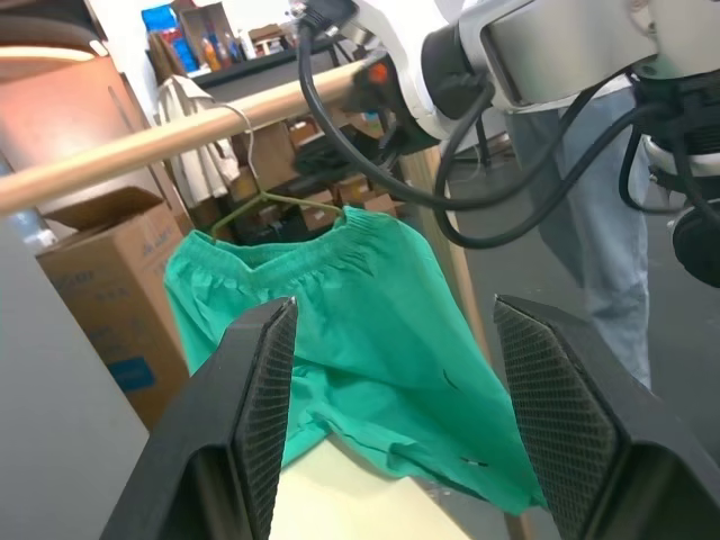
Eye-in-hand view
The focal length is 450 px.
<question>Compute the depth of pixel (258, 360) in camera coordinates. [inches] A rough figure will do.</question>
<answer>Around 3 inches.</answer>
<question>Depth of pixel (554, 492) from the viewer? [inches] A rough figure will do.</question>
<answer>Around 3 inches.</answer>
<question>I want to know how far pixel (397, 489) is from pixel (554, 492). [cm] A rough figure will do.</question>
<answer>Around 26 centimetres.</answer>
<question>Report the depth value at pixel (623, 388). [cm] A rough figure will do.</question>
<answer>Around 7 centimetres.</answer>
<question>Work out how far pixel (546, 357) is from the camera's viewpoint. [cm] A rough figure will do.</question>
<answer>Around 8 centimetres.</answer>
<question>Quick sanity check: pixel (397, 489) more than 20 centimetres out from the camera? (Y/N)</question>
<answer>Y.</answer>
